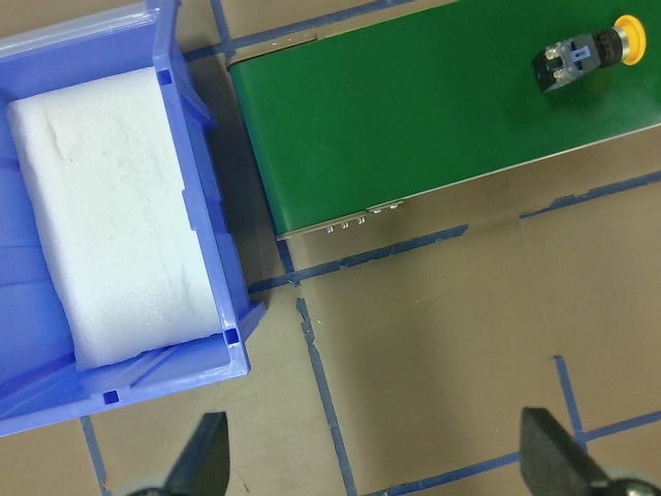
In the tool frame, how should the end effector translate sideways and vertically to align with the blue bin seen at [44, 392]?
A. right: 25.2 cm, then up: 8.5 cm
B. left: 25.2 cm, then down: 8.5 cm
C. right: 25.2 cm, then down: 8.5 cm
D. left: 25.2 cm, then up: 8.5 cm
B. left: 25.2 cm, then down: 8.5 cm
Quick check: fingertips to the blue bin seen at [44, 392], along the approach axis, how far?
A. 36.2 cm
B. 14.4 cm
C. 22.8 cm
C. 22.8 cm
